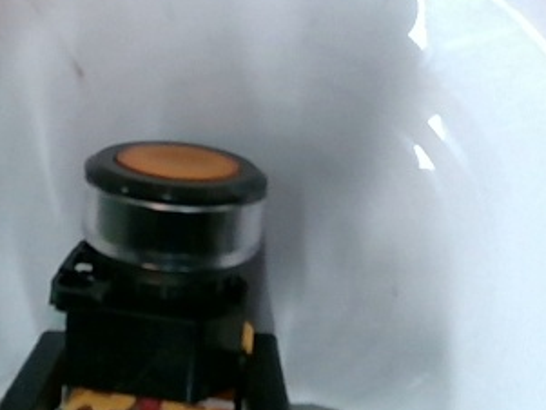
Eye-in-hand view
In camera coordinates, the surface at column 171, row 82 has a depth of 14 cm.
The camera is separated from the surface at column 307, row 15 by 14 cm.
From the lens, the orange switch @ column 167, row 282 is about 13 cm away.
The estimated depth of the surface at column 541, row 354 from the camera is 15 cm.
The distance of the surface at column 87, row 340 from the orange switch @ column 167, row 282 is about 2 cm.
Along the camera's viewing axis, the surface at column 490, row 209 is 15 cm out.
The distance separating the surface at column 541, row 354 and the surface at column 307, row 15 is roughly 8 cm.
